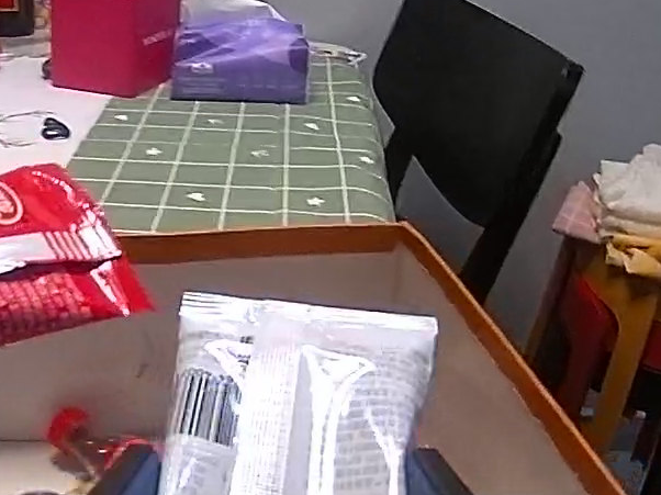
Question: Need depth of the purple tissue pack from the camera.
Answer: Approximately 87.3 centimetres.

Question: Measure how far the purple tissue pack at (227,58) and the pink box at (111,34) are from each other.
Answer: 13.3 centimetres or so.

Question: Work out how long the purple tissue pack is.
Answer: It measures roughly 14.5 centimetres.

